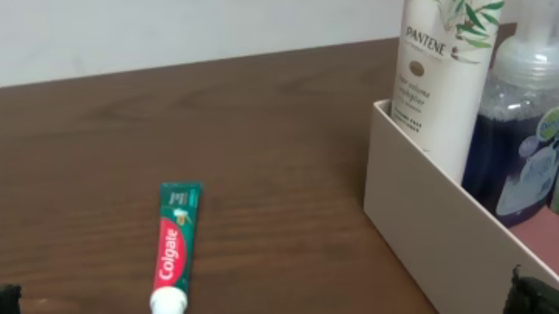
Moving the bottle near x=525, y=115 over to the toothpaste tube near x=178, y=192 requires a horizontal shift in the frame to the left.
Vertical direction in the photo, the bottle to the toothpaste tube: down.
